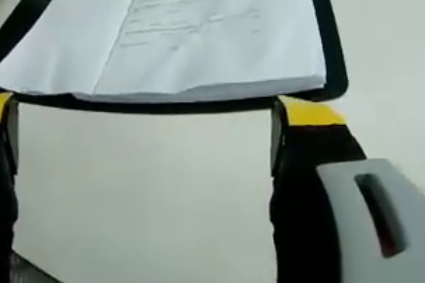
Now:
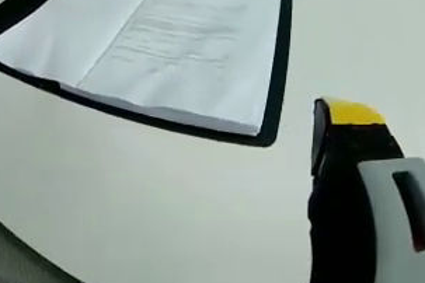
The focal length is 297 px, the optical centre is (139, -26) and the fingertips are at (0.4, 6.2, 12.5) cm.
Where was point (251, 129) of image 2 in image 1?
[315, 81]
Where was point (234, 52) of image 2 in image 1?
out of view
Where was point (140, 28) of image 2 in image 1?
[147, 6]
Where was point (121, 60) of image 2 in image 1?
[134, 47]
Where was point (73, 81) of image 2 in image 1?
[88, 88]
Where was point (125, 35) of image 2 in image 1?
[132, 19]
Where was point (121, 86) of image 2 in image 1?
[142, 76]
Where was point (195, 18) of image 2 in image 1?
out of view
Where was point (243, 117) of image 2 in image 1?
[300, 69]
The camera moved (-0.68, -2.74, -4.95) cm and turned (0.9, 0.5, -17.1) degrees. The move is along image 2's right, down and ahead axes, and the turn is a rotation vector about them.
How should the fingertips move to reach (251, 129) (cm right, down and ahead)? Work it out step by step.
Match in image 1: (315, 81)
Lens distortion: too large to triangulate
Estimated depth ≈ 20.7 cm
Right of the camera ≈ 9.2 cm
Down from the camera ≈ 12.8 cm
Offset = (right, down, depth) - fingertips = (9.2, 12.8, 20.7) - (0.4, 6.2, 12.5) = (8.8, 6.6, 8.2) cm
Is that point where the fingertips would close? no
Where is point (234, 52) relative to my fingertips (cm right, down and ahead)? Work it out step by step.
Match in image 1: out of view, so can't triangulate
Estimated depth ≈ 28.4 cm
Right of the camera ≈ 9.7 cm
Down from the camera ≈ 8.0 cm
Offset = (right, down, depth) - fingertips = (9.7, 8.0, 28.4) - (0.4, 6.2, 12.5) = (9.3, 1.8, 15.9) cm
Is that point where the fingertips would close? no
